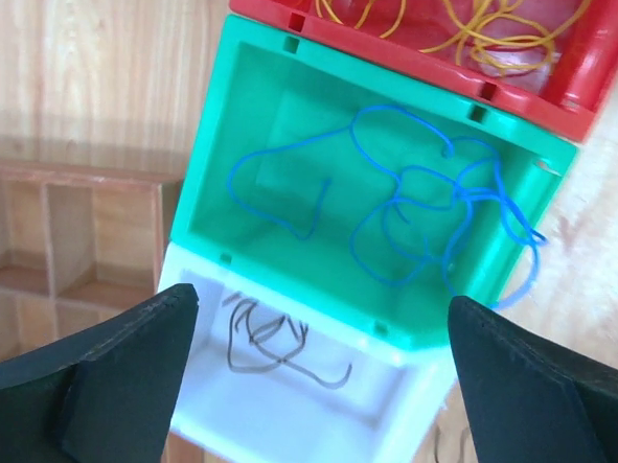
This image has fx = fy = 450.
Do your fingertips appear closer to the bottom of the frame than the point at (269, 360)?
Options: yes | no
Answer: no
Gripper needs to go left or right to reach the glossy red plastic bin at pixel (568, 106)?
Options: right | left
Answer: right
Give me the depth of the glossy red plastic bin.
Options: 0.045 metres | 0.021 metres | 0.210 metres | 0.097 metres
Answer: 0.210 metres
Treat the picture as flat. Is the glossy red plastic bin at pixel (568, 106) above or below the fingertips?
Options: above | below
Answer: above
